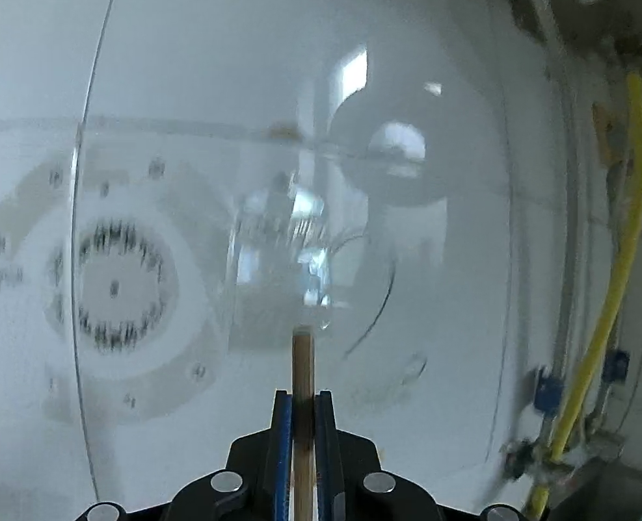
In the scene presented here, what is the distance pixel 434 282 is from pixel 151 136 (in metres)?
0.211

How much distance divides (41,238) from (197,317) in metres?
0.095

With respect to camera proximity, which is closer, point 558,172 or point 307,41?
point 307,41

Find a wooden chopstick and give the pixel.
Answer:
(302,502)

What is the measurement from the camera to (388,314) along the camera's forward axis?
0.265 metres

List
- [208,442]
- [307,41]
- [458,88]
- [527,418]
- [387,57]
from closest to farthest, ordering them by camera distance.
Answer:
[208,442], [307,41], [387,57], [458,88], [527,418]

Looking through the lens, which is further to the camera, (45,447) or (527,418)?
(527,418)

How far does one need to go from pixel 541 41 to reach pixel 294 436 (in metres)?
0.494

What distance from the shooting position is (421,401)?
0.282 m

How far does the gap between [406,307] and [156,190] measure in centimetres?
17.8

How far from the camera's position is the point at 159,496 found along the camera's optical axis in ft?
0.633

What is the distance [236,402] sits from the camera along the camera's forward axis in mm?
217

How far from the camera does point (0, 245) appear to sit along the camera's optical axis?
0.513 ft

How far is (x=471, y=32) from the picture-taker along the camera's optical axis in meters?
0.312

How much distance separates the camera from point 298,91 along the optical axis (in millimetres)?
233

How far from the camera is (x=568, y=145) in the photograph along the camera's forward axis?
0.295 m

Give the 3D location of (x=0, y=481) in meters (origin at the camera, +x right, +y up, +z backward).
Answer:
(-0.183, -0.121, -0.147)

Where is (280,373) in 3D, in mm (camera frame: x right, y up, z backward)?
(-24, -66, -229)
